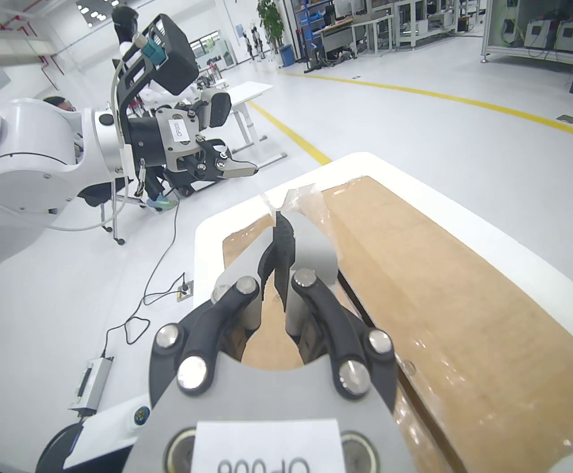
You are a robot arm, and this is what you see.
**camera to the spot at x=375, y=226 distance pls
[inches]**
9.4 in

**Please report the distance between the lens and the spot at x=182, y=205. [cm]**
211.7 cm

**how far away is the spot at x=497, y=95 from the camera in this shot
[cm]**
172.1 cm

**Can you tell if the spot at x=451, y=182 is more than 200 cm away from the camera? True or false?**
false

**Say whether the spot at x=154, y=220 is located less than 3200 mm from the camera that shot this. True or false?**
true

